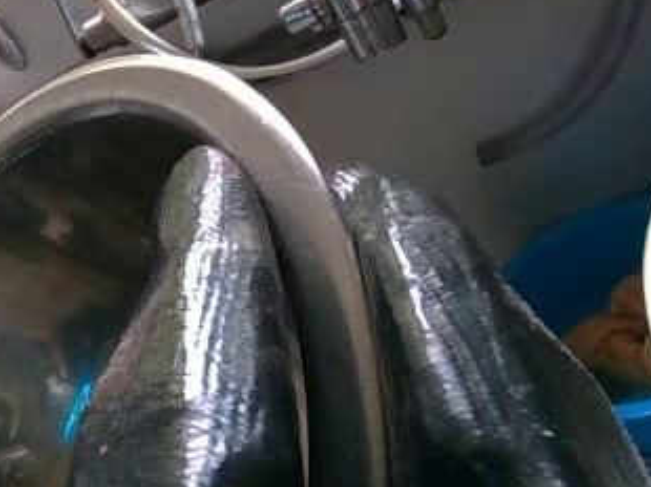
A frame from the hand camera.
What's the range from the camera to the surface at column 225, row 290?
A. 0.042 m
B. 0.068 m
B. 0.068 m
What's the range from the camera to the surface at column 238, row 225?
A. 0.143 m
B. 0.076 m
B. 0.076 m
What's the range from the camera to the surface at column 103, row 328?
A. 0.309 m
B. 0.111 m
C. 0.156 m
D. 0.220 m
C. 0.156 m
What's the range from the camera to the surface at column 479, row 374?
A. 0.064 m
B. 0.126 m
A. 0.064 m
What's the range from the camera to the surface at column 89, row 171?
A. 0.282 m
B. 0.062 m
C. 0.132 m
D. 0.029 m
C. 0.132 m
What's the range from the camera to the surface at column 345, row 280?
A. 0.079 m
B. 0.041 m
A. 0.079 m
